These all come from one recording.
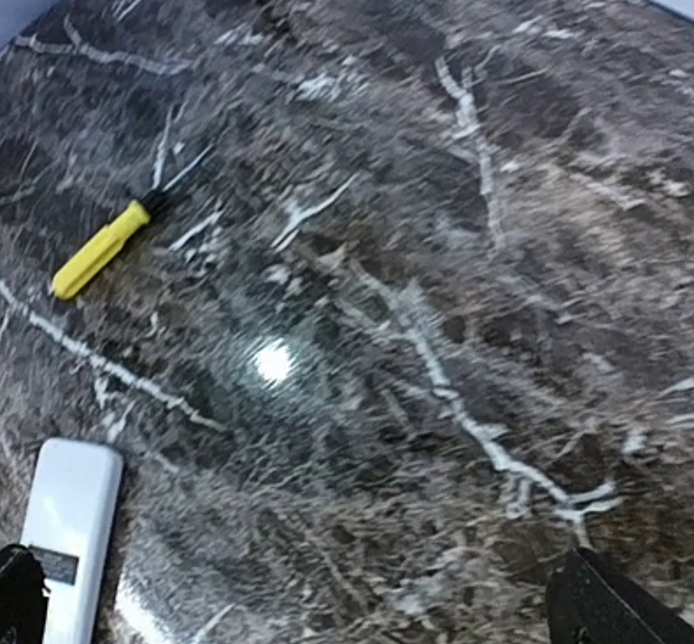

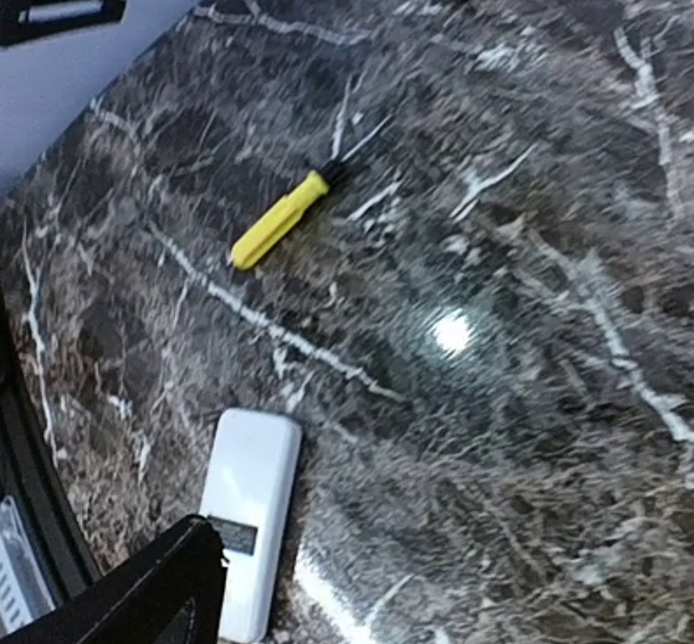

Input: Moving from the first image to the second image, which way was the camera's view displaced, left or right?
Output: Left
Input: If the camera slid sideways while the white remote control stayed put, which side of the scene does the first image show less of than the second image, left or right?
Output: Left
